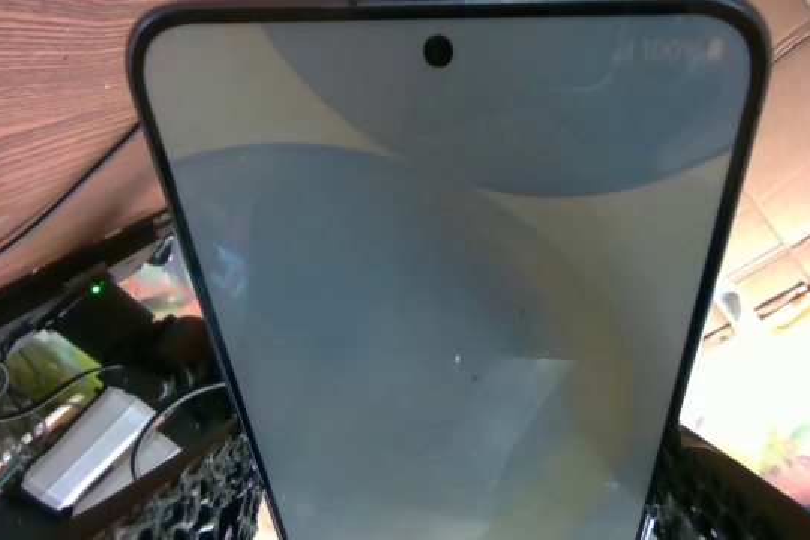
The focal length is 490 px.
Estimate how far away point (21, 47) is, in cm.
21.5
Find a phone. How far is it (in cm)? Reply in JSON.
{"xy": [450, 285], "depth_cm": 7.3}
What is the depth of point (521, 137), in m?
0.062
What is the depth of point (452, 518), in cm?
9.7
